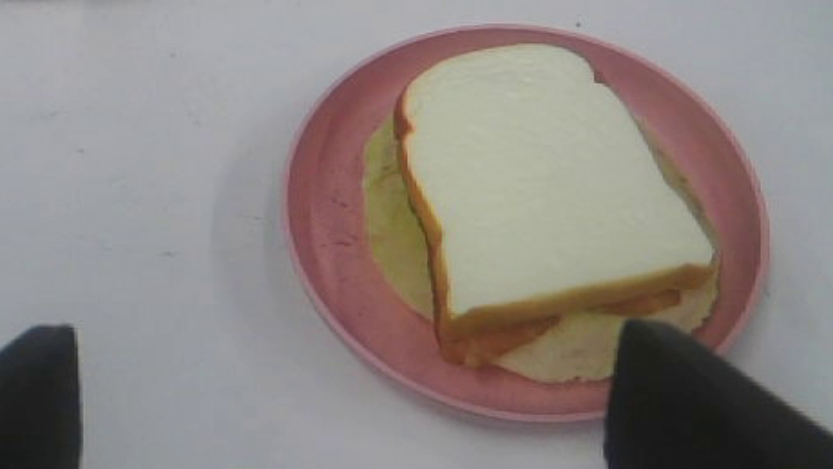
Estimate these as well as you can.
(1) I need to line up with the sandwich at [544, 191]. How far sideways?
Options: 8.7 cm to the right | 8.7 cm to the left
Solution: 8.7 cm to the right
(2) how much further forward from the fingertips to the pink round plate at [328, 245]
Options: 26.9 cm | 14.8 cm
Solution: 26.9 cm
(3) How far is it, along the gripper's heading, from the fingertips to the sandwich at [544, 191]?
Options: 11.6 cm | 49.5 cm | 5.6 cm | 23.9 cm
Solution: 23.9 cm
